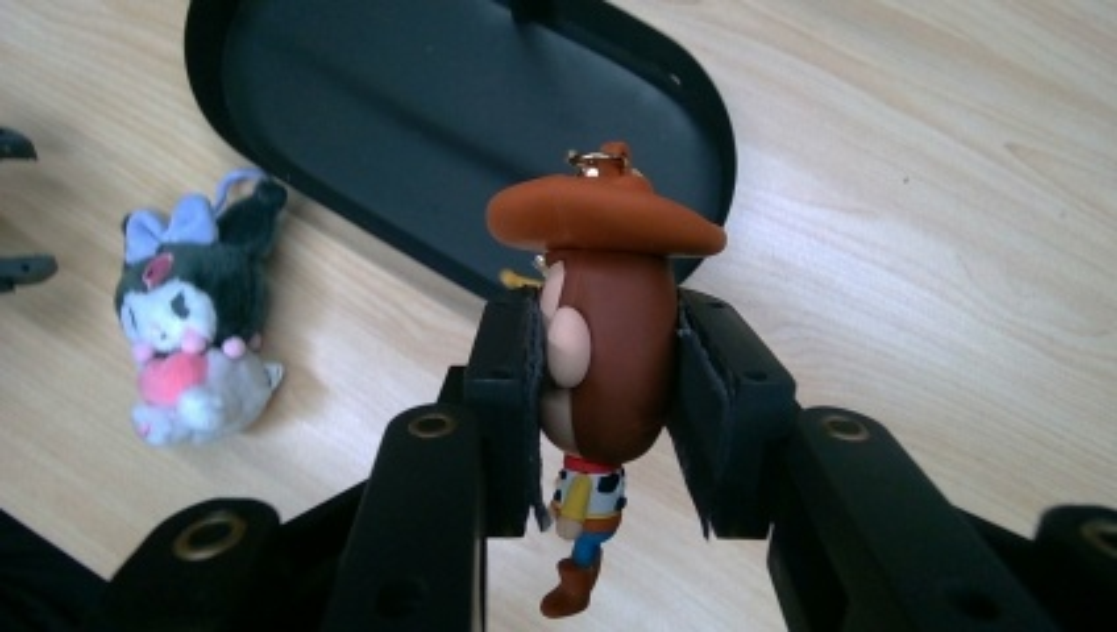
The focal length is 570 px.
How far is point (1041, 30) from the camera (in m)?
0.287
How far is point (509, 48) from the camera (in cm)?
30.5
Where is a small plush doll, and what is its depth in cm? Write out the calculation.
Pixel: (190, 288)
Edges: (116, 304), (264, 308)
Size in pixels = √((264 − 116)² + (308 − 304)²) = 148 px
Actual size ≈ 6.8 cm
Depth = focal length × actual size / size in pixels = 570 × 6.8 / 148 = 26.2 cm
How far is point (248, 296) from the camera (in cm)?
27.2
